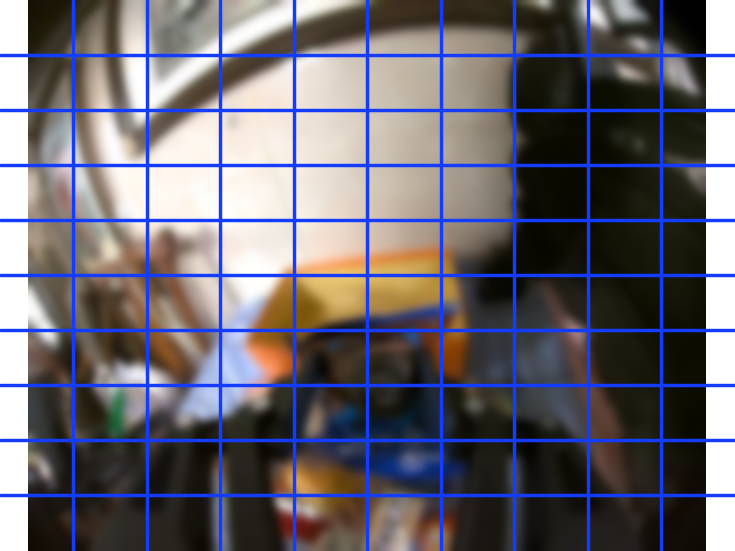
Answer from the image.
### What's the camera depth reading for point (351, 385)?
around 109mm

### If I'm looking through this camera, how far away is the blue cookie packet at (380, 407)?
around 105mm

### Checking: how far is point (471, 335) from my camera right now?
around 435mm

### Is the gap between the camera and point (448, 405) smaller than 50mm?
no

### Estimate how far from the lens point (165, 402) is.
around 558mm

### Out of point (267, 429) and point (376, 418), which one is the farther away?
point (376, 418)

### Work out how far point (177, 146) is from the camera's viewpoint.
around 431mm

